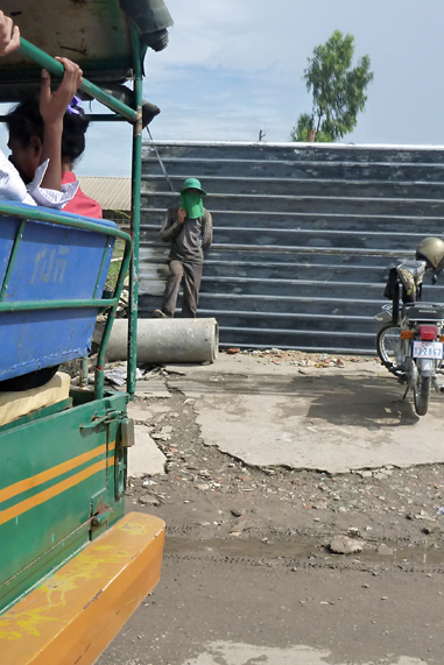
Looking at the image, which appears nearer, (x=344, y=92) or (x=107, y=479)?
(x=107, y=479)

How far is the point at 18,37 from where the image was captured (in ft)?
6.59

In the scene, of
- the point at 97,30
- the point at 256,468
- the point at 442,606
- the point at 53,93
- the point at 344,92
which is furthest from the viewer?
the point at 344,92

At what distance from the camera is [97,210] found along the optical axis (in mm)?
3086

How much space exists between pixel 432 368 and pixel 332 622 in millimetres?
3207

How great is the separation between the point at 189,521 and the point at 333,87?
33.7 metres

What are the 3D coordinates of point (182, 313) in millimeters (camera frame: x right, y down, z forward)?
(-492, -232, 9648)

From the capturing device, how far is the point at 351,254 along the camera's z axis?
9.63 m

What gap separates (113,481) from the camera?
2.90m

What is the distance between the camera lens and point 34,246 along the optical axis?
6.99 feet

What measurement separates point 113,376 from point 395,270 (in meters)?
2.91

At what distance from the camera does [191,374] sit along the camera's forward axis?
804cm

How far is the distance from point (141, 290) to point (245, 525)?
5621 millimetres

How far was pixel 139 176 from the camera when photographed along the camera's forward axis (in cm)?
312

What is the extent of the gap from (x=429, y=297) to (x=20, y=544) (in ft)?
26.6

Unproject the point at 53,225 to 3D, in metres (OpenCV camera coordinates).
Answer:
(-0.48, -0.31, 2.22)

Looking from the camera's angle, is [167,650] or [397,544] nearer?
[167,650]

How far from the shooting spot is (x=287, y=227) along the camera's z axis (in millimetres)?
9695

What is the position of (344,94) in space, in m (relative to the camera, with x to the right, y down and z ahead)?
(5.56, -10.82, 35.60)

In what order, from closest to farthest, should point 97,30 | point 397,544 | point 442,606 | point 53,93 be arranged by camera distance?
1. point 53,93
2. point 97,30
3. point 442,606
4. point 397,544

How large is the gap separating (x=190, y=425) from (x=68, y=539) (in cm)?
385

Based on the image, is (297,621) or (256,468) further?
(256,468)

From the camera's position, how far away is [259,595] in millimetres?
3881
